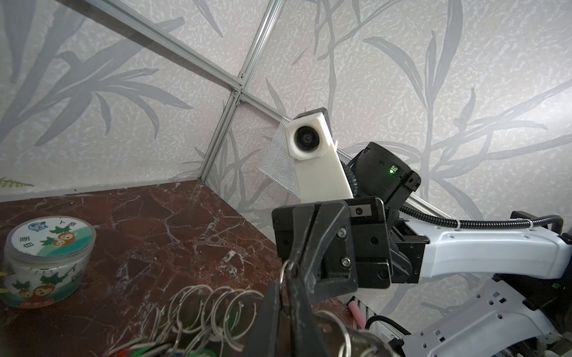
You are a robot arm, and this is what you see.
<question>In this picture, how far from the camera is the spot at pixel <514, 131>, in centimetres?</question>
<answer>About 51.5 cm</answer>
<question>Is the spot at pixel <488, 43> more distant from the camera than 30 cm? (Y/N)</question>
<answer>Y</answer>
<question>What's the distance from my viewpoint to the spot at pixel <472, 125>, in centimetres?</question>
<answer>About 54.4 cm</answer>
<question>Depth reading at the spot at pixel <104, 52>, in centimetres?</question>
<answer>About 41.5 cm</answer>
